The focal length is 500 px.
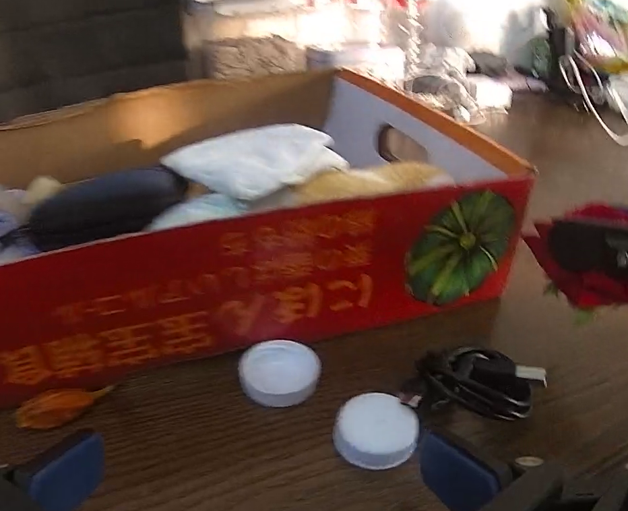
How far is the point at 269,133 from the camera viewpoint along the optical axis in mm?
269

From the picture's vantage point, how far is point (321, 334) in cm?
21.6

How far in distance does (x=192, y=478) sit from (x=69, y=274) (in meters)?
0.083

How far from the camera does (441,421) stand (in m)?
0.183

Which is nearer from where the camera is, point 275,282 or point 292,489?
point 292,489

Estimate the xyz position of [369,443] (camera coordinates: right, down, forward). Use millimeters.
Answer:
(20, 64, 164)

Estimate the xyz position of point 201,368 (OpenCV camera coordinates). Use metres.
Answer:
(-0.047, 0.047, 0.205)

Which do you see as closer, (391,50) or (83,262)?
(83,262)

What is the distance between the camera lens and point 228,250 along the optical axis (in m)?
0.175

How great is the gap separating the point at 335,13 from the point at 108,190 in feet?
1.575

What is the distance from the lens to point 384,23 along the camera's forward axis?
61.5 cm

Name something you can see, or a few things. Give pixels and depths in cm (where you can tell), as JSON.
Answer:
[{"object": "white cloth", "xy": [261, 163], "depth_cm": 22.8}, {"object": "coiled black cable", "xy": [476, 389]}, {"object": "dark case", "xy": [106, 207], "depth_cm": 20.1}]

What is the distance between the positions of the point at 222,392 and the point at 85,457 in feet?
0.289

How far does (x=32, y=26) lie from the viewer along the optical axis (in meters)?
0.426

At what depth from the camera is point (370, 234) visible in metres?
0.195

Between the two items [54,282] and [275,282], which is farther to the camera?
[275,282]

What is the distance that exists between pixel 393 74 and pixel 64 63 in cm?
36.6

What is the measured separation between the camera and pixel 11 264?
0.474ft
